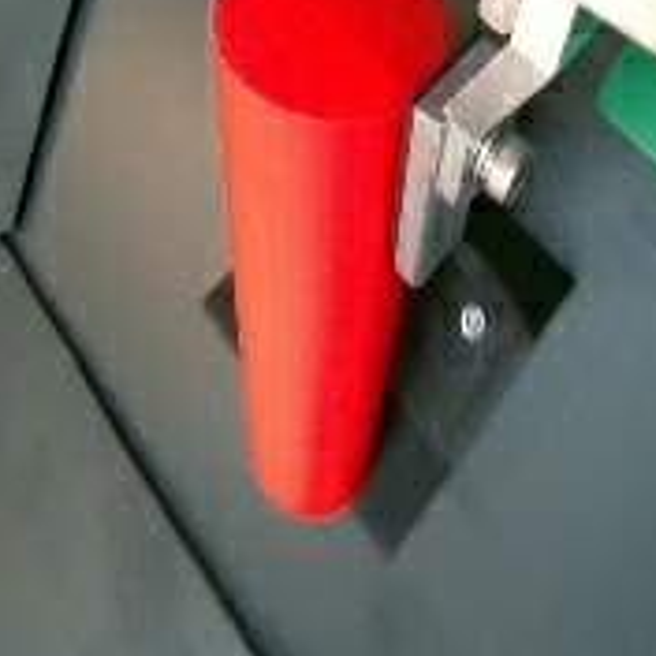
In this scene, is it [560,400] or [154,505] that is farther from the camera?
[154,505]

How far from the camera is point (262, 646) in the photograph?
33.6 centimetres

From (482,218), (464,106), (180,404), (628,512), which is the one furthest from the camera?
(180,404)

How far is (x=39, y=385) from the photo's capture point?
0.374 m

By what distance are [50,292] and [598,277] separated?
33.7cm

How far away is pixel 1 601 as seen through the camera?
0.336 meters

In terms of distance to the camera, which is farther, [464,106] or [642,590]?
[642,590]

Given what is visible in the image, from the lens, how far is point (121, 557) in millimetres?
342

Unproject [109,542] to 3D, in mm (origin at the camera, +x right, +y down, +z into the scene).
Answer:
(-128, 94, 344)

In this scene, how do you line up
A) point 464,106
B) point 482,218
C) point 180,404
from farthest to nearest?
point 180,404 → point 482,218 → point 464,106

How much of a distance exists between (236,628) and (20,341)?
7.93 inches

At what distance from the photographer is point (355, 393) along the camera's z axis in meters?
0.179

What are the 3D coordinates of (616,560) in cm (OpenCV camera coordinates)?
(11.1, 6.7, 23.1)

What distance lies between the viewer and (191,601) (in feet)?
1.097

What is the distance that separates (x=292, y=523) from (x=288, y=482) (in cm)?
10.3

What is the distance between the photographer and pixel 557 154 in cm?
21.8

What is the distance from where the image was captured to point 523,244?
8.38 inches

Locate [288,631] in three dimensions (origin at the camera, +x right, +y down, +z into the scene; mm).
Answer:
(-21, 123, 324)

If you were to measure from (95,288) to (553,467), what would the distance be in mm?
277

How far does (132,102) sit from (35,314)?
14.0 centimetres

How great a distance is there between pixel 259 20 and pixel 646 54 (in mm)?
107

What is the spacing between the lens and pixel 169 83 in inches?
12.17

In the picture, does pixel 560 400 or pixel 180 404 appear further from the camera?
pixel 180 404
